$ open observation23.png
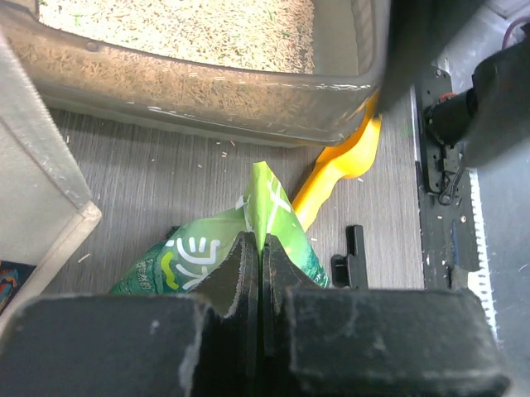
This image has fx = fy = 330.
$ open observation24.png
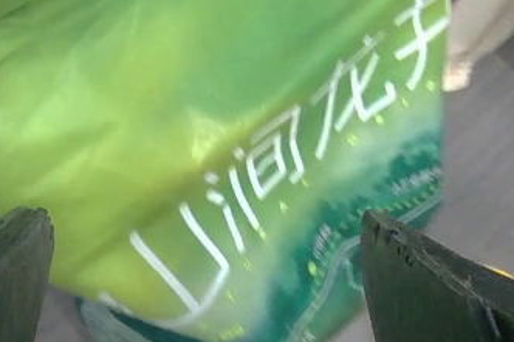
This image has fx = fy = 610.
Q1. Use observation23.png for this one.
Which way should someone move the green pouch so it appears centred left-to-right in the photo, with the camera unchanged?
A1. right

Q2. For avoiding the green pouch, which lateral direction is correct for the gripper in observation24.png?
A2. right

